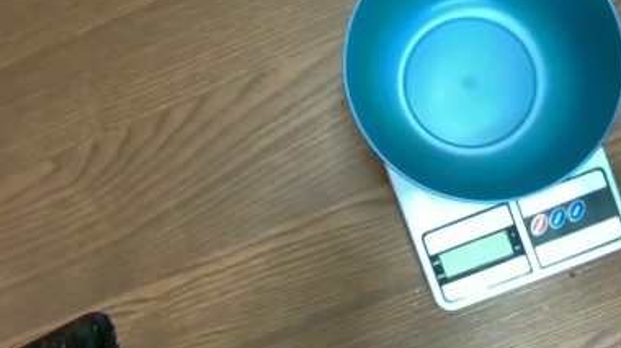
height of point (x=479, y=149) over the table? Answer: Its height is 0.038 meters.
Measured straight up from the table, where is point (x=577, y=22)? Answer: Its height is 0.075 meters.
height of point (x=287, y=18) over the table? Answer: It's 0.000 meters up.
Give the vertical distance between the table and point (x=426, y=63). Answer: Its height is 0.038 meters.
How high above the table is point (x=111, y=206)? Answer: Its height is 0.000 meters.
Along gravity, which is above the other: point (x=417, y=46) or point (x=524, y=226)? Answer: Point (x=417, y=46) is higher.
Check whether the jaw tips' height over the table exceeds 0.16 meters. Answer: Yes.
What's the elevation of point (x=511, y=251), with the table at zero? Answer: It's 0.017 meters up.
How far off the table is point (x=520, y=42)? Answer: It's 0.041 meters up.
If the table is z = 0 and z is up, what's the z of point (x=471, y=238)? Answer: Its height is 0.020 meters.
